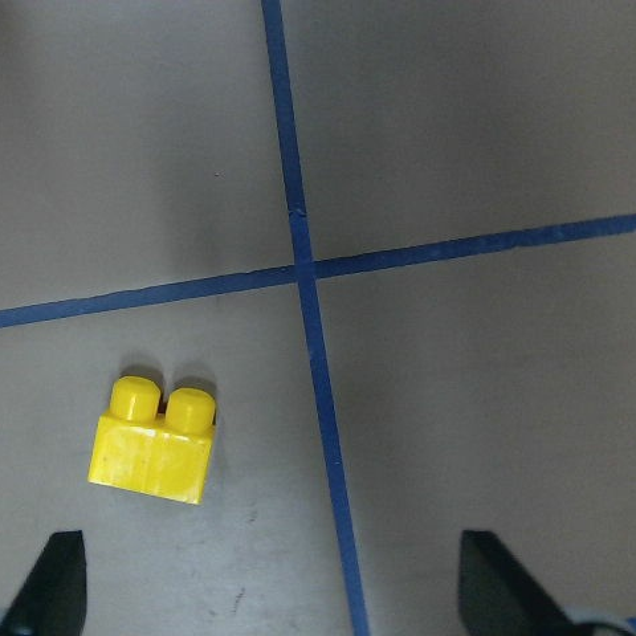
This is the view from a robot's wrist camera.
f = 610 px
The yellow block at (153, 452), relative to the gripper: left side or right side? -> For the yellow block at (153, 452), it's left.
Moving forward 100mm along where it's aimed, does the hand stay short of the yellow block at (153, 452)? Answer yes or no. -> Yes
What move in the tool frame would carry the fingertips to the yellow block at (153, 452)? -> Move the gripper 53mm left, 32mm down and 168mm forward.
